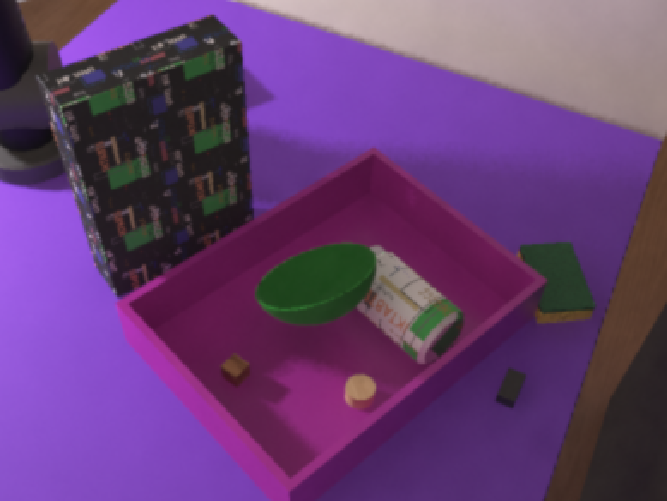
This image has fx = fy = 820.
Between the spot at (354, 153) and the spot at (462, 345), which is further from where the shot was taken?

Of the pair the spot at (462, 345) and the spot at (354, 153), the one farther out is the spot at (354, 153).

Distance of the spot at (354, 153) relative to the block @ (510, 388)?

The distance from the block @ (510, 388) to the spot at (354, 153) is 44.0 centimetres.

How far into the scene is the cylinder @ (359, 392), counting from the camera?

Measured from the camera, the cylinder @ (359, 392) is 91.6 centimetres away.

Depth reading at the block @ (510, 388)?

Looking through the camera, the block @ (510, 388) is about 93.1 centimetres away.

Depth of the spot at (62, 331) from the viewer?

From the viewpoint of this photo, the spot at (62, 331) is 98.5 centimetres away.

What's the range from the camera to the spot at (179, 150)?

From the viewpoint of this photo, the spot at (179, 150) is 92.0 centimetres away.

For my depth test, please say which of the spot at (438, 278) and the spot at (343, 469) is the farther object.

Comparing the spot at (438, 278) with the spot at (343, 469), the object at greater depth is the spot at (438, 278).

